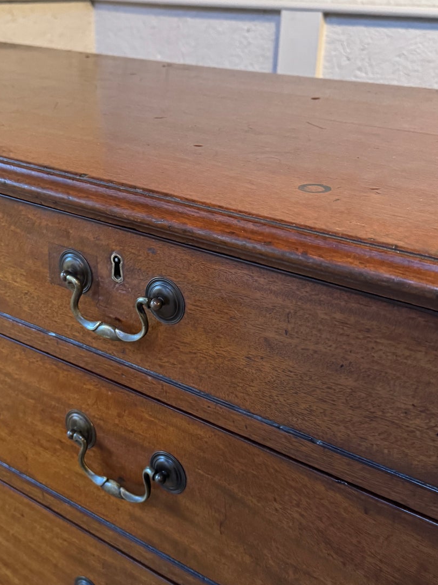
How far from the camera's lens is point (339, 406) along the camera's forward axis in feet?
1.68

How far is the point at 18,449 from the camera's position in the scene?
0.78 m

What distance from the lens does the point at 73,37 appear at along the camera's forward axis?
1.77 metres

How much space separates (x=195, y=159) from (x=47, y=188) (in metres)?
0.14

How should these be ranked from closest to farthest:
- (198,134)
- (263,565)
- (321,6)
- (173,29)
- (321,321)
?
(321,321) < (263,565) < (198,134) < (321,6) < (173,29)

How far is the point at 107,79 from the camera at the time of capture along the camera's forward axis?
1090 millimetres

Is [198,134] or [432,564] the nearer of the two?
[432,564]

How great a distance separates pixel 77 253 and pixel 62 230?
26 millimetres

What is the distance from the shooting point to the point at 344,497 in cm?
53

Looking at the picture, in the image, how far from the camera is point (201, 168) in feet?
2.05

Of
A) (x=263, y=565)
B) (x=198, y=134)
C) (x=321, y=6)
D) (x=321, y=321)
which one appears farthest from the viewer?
(x=321, y=6)

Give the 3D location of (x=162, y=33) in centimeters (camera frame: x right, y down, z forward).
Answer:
(-13, -61, 166)

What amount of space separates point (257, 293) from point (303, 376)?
7 centimetres

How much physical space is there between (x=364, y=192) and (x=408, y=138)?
230mm

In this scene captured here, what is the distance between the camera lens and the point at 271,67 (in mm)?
1520

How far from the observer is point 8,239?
2.24ft

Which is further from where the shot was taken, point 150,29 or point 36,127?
point 150,29

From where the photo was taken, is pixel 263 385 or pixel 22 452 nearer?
pixel 263 385

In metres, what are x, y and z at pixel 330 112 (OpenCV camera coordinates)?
(0.14, -0.23, 0.90)

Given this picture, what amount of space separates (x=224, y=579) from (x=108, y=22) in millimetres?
1493

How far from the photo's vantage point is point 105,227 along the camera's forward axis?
1.96 ft

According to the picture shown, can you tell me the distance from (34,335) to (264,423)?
27cm

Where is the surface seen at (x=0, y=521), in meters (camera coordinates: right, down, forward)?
(-0.26, 0.27, 0.84)
